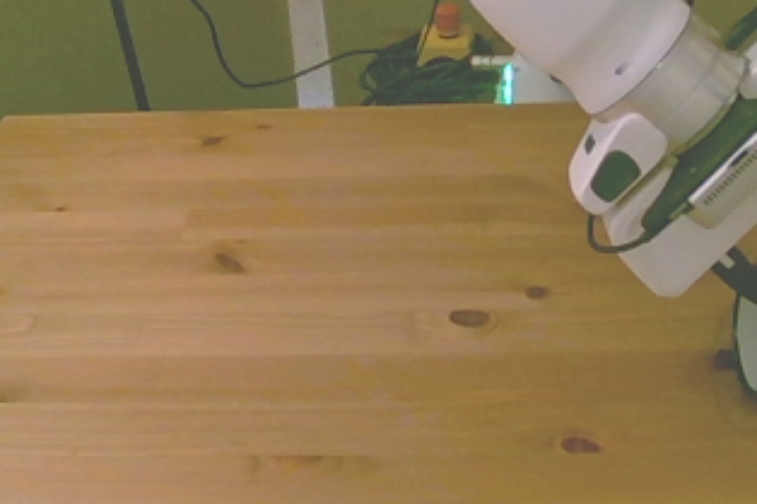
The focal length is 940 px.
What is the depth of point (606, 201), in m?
0.570
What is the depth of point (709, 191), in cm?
57.9
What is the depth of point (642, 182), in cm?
57.1
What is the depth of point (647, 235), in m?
0.590
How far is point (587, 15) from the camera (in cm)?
52.5
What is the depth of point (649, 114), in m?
0.543
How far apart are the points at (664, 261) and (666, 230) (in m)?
0.021
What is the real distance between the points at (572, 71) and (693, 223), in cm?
12.6
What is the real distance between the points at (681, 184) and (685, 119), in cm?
5.6
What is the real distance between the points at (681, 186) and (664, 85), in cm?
7.8
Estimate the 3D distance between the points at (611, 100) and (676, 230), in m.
0.101
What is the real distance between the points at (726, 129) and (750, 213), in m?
0.063
